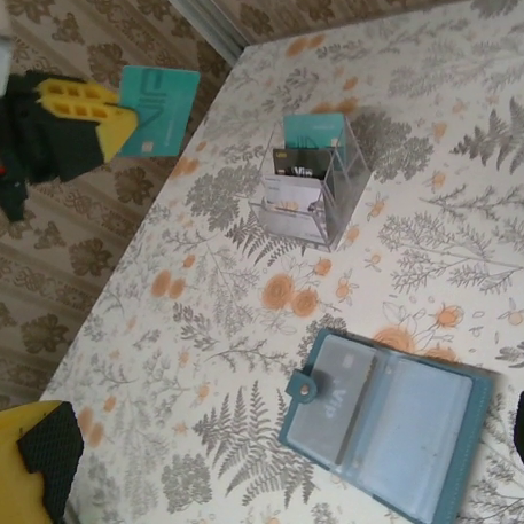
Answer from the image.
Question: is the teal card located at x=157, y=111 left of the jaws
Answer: Yes

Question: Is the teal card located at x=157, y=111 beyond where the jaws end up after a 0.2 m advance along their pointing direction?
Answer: Yes

